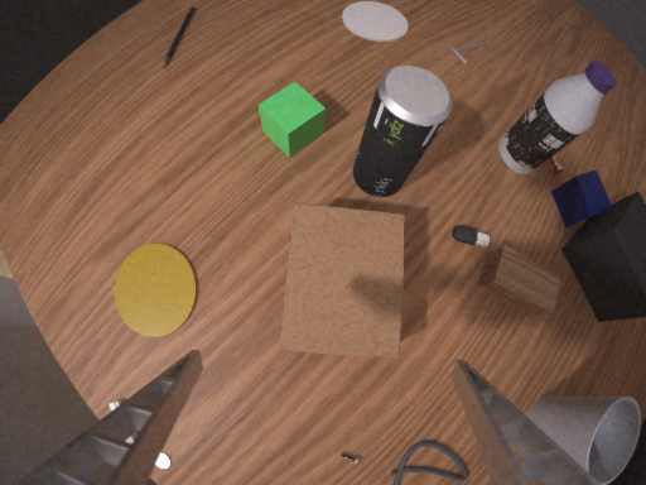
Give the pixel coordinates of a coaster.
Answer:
(155, 289)

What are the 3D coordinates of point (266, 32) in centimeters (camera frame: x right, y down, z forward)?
(-7.4, -27.8, 37.1)

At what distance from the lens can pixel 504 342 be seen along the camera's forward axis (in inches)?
11.43

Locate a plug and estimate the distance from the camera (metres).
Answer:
[469,236], 0.302 metres

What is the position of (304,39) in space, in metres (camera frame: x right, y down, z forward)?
(-0.024, -0.261, 0.370)

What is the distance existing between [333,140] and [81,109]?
34.1 centimetres

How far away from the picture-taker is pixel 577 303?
305 mm

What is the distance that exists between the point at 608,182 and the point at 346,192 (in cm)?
40.2

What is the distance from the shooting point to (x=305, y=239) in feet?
0.806

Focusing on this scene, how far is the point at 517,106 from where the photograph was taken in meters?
0.367

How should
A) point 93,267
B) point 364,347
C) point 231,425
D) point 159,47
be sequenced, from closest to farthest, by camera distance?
point 364,347 < point 231,425 < point 93,267 < point 159,47

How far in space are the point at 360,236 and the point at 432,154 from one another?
0.509 feet

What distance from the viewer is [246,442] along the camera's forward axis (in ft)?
0.839

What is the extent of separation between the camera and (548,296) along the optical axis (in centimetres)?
27.1

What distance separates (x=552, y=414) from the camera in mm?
232

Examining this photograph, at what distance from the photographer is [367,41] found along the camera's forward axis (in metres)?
0.376

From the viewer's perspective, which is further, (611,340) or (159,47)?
(159,47)

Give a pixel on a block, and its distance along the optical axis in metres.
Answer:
[519,281], 0.273 metres

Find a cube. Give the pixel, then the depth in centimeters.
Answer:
(292, 119), 28.6 centimeters

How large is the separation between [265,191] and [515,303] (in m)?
0.277

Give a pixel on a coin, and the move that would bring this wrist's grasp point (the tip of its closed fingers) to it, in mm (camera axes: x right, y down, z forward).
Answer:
(163,461), offset (-155, 161, 123)

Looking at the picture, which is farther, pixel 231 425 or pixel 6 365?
pixel 6 365

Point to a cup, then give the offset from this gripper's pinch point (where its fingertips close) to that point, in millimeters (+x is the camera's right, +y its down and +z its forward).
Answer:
[582, 425], offset (214, 103, 66)
